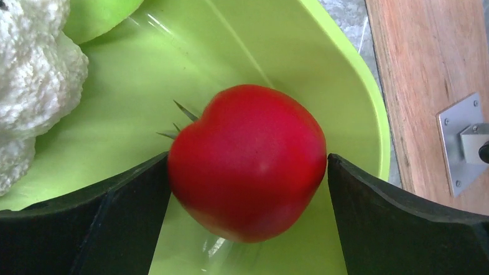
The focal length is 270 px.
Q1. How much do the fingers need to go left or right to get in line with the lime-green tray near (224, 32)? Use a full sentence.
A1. I need to move sideways to line up with the lime-green tray near (224, 32), and the move is 0.014 metres to the left.

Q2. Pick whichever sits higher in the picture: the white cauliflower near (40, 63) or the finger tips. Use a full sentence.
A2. The white cauliflower near (40, 63) is higher in the picture.

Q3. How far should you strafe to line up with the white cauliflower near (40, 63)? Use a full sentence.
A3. The left/right gap between the gripper fingers and the white cauliflower near (40, 63) measures 0.063 metres to the left.

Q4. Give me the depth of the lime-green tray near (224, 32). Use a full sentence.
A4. Looking through the camera, the lime-green tray near (224, 32) is about 0.154 metres away.

